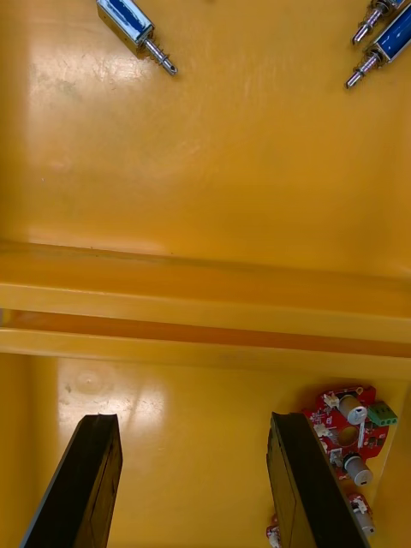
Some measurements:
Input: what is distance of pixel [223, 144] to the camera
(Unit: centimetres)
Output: approx. 21.5 cm
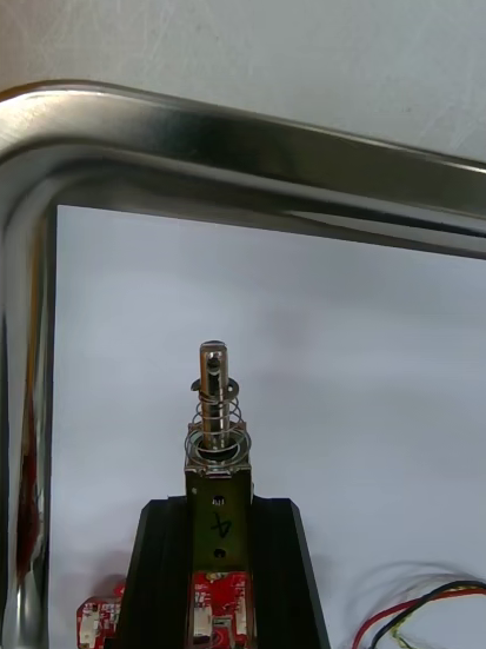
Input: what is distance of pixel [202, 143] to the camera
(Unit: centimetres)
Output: approx. 9.0 cm
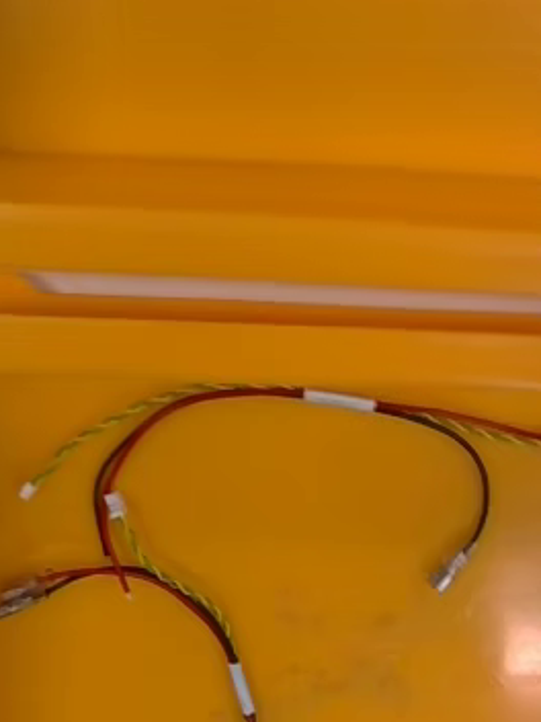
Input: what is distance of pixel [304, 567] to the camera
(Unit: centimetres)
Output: approx. 28.6 cm
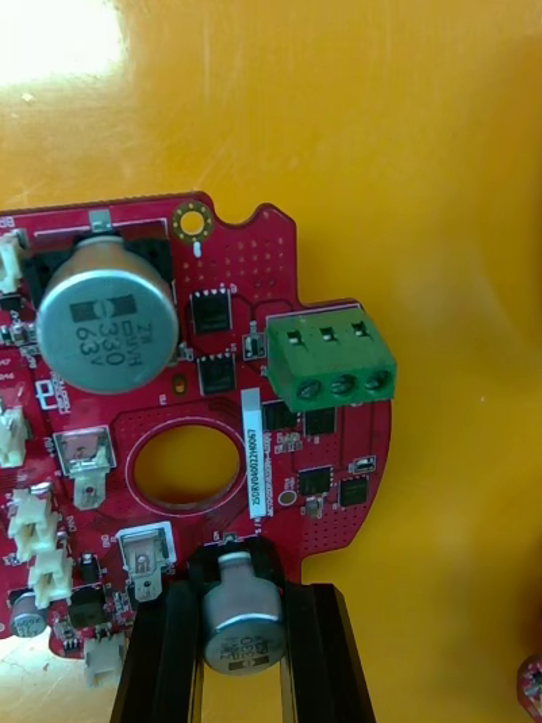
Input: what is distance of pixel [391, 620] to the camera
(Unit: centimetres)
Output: approx. 11.6 cm
